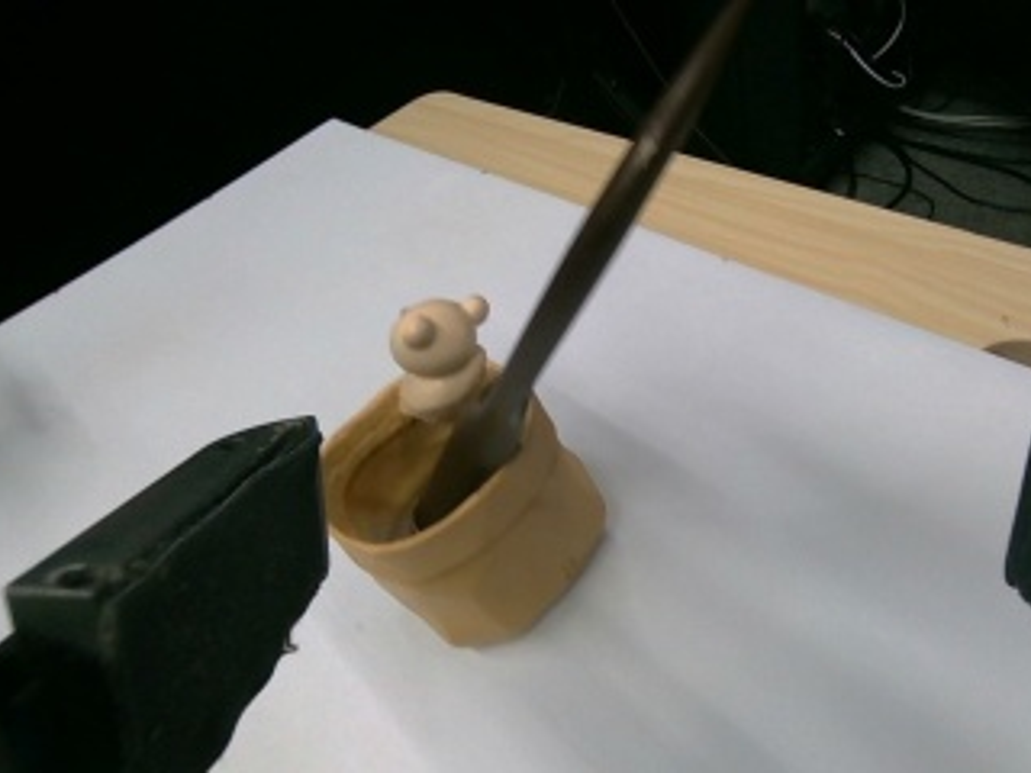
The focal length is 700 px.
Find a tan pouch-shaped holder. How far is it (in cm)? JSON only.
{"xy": [478, 571], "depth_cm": 21.4}
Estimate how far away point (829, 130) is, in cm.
141.0
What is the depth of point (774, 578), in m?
0.246
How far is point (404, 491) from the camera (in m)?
0.254
